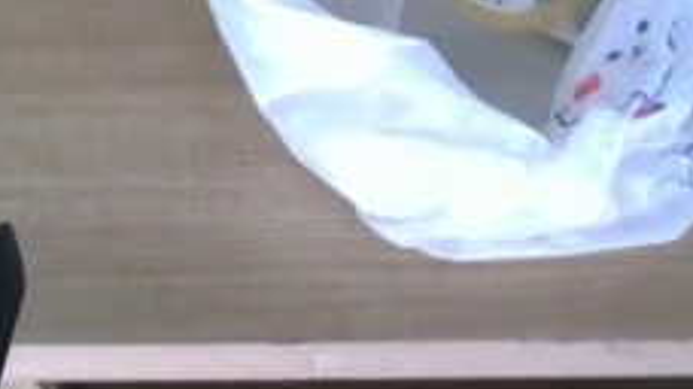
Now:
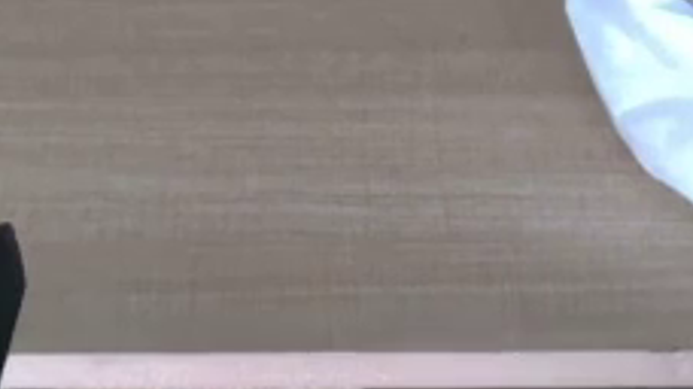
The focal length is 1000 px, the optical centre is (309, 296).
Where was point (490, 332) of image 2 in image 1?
[117, 324]
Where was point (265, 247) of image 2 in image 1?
out of view
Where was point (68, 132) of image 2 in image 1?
out of view
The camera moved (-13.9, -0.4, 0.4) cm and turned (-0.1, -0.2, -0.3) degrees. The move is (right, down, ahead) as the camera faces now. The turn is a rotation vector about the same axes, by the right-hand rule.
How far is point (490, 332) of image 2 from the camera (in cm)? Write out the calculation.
Match in image 1: (117, 324)
Lens distortion: small
Without the rotation = (117, 324) rotated by (0.1, 0.2, 0.3) degrees = (120, 321)
Parallax in x = 120 - 490 = -370 px
Pixels from centre = 120 - 309 = -189 px
Depth = (focal length × move right - pixels from centre × move ahead) / parallax = (1000 × (-13.9) - (-189) × 0.4) / (-370) = (-13900 - (-75.6)) / (-370) = -13824.4 / (-370) = 37.4 cm
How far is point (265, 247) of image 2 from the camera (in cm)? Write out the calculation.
Match in image 1: out of view, so can't triangulate
Depth ≈ 39.3 cm
